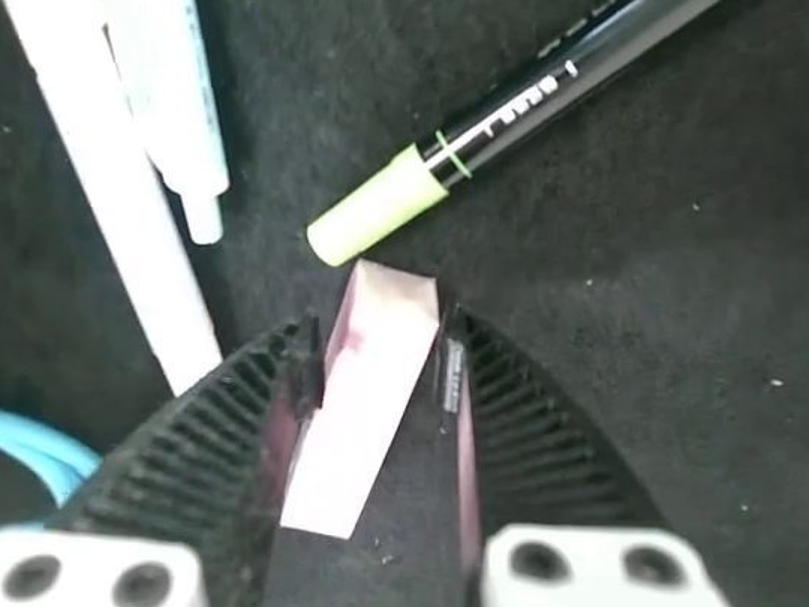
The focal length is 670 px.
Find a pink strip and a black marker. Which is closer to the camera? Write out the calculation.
Pink strip: pixel (366, 420), depth ≈ 13.7 cm
Black marker: pixel (604, 62), depth ≈ 11.1 cm
Compare the depths: 11.1 < 13.7
Closer to the camera: black marker
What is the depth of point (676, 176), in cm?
12.4
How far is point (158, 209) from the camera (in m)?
0.132
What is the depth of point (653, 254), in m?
0.131
